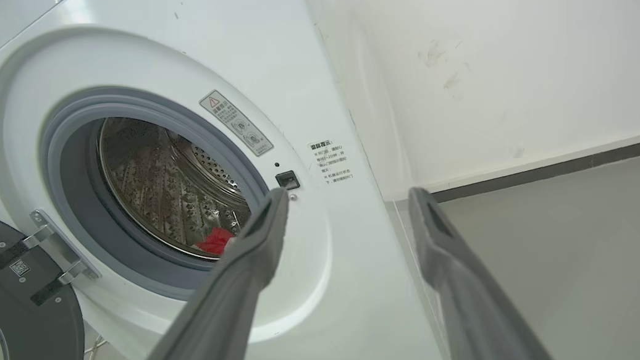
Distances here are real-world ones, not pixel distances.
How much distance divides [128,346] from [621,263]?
39.39 inches

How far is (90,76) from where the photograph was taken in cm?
34.1

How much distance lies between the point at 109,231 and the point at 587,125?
112.7 centimetres

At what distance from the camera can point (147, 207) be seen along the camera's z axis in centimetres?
72.3

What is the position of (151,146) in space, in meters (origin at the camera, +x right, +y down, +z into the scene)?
(-0.411, -0.082, 0.771)

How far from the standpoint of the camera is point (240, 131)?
337mm

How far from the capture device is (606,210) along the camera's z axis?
67.9 centimetres

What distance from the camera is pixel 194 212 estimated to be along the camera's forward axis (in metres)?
0.831

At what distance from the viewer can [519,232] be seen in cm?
74.4

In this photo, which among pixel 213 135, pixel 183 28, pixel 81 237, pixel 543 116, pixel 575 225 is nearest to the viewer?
pixel 183 28

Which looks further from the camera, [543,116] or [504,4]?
[543,116]

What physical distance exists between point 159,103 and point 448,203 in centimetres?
87.6

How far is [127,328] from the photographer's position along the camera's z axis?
56.4cm

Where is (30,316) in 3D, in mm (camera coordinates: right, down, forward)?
(-425, 200, 455)

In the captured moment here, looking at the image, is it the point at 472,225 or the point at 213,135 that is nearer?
the point at 213,135

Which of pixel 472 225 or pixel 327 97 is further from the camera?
pixel 472 225

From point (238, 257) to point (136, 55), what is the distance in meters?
0.318

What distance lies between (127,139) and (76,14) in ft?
1.453

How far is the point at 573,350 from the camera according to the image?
1.578 feet

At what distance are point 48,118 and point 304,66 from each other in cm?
34.0

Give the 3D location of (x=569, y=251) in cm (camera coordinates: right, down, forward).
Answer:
(56.5, 16.3, 63.8)

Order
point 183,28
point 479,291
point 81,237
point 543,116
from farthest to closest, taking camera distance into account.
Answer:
1. point 543,116
2. point 81,237
3. point 183,28
4. point 479,291

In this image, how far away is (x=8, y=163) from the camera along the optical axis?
1.446 feet
